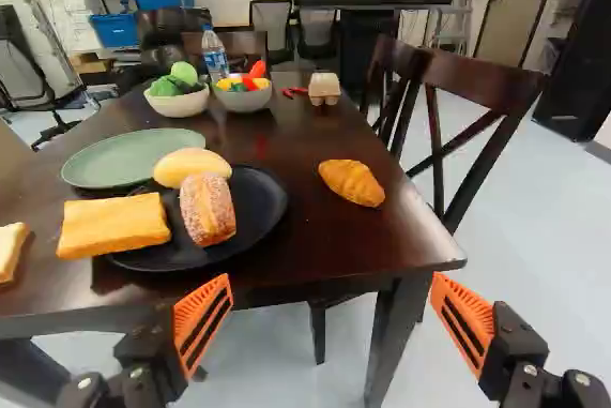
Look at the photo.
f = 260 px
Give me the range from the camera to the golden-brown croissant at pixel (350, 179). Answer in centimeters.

About 40.0 cm.

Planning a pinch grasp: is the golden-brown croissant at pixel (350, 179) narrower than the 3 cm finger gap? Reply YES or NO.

NO

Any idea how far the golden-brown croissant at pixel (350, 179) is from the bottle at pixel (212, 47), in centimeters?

Looks like 67.3 cm.

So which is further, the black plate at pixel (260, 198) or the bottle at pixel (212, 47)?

The bottle is the more distant one.

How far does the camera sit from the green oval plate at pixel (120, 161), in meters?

0.527 m or so.

